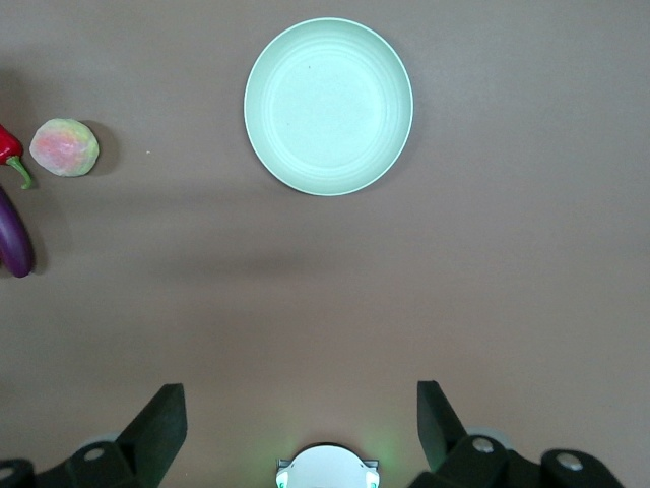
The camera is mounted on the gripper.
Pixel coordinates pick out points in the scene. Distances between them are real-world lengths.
The Euclidean distance from pixel (107,150) to pixel (515,114) measures 57.0 cm.
Measured in 3D, the distance from pixel (571,48) to pixel (448,51) is 15.7 cm.
Looking through the camera, pixel (515,114) is about 52.5 cm away.
Pixel (440,328) lies at roughly 60.7 cm from the camera.
